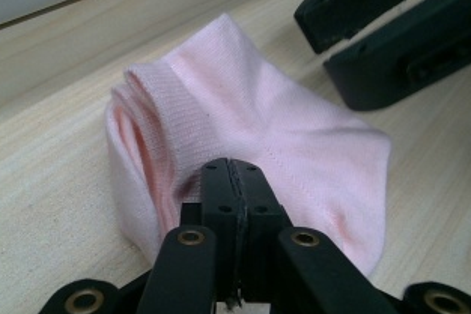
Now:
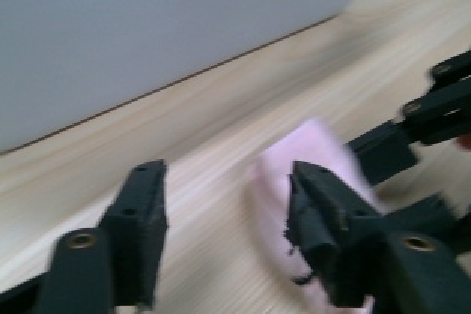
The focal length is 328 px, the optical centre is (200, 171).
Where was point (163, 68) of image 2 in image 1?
out of view
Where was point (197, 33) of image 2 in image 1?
out of view
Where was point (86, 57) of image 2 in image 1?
out of view
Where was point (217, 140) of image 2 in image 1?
[123, 63]
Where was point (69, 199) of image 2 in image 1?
out of view
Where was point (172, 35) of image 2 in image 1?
out of view
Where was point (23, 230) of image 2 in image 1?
out of view
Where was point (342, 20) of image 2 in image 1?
out of view
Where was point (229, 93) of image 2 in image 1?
[144, 11]
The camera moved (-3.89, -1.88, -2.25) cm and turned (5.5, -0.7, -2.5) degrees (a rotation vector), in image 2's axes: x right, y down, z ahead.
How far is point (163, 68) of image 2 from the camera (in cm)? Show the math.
In image 1: out of view, so can't triangulate
Depth ≈ 16.7 cm
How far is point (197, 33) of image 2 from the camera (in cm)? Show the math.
In image 1: out of view, so can't triangulate
Depth ≈ 16.4 cm
